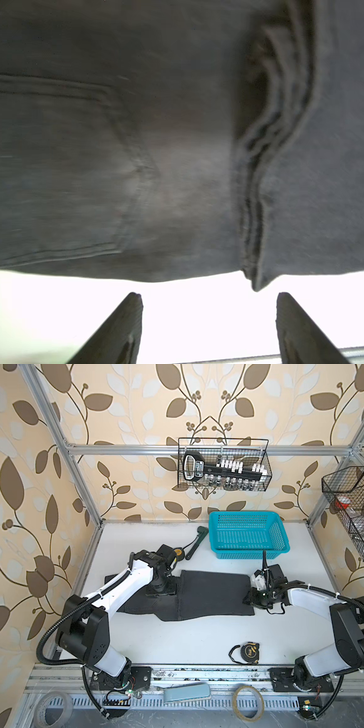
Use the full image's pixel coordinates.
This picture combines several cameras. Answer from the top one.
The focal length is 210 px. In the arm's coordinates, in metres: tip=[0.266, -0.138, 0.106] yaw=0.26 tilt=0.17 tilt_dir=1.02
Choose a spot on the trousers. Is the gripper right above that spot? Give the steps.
Trousers: at (74, 145)
Where the gripper would land: (196, 223)
Offset right in the picture ≈ -0.075 m
Offset up in the picture ≈ 0.057 m
Picture right, in the arm's axes = (cos(yaw), sin(yaw)) = (cos(0.26), sin(0.26)) = (0.966, 0.257)
Picture up, in the arm's axes = (-sin(yaw), cos(yaw)) = (-0.257, 0.966)
Move = offset right · picture right + offset up · picture up = -0.075 · (0.966, 0.257) + 0.057 · (-0.257, 0.966) = (-0.087, 0.036) m
New position = tip + move = (0.266, -0.138) + (-0.087, 0.036) = (0.179, -0.102) m
Length of the move = √((-0.087)² + 0.036²) = 0.094 m
Lined up (within 0.02 m)? 0.094 ≥ 0.02, so no
